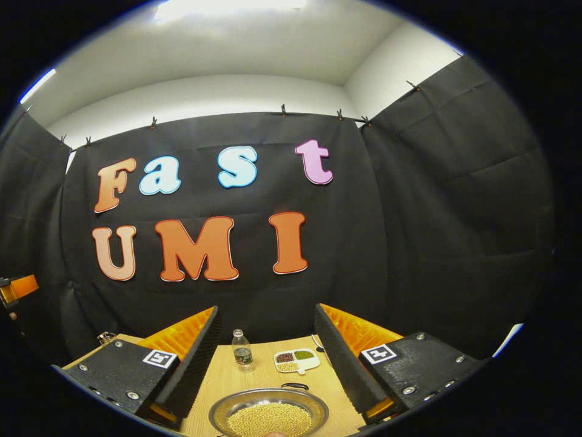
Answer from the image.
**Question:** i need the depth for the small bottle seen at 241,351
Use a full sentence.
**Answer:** The distance between the camera and the small bottle seen at 241,351 comes out to 45.3 centimeters.

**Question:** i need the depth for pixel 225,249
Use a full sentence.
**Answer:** The distance between the camera and pixel 225,249 comes out to 77.2 centimeters.

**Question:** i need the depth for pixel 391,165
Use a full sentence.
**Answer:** The distance between the camera and pixel 391,165 comes out to 95.7 centimeters.

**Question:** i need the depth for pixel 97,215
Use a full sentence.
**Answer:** The distance between the camera and pixel 97,215 comes out to 64.1 centimeters.

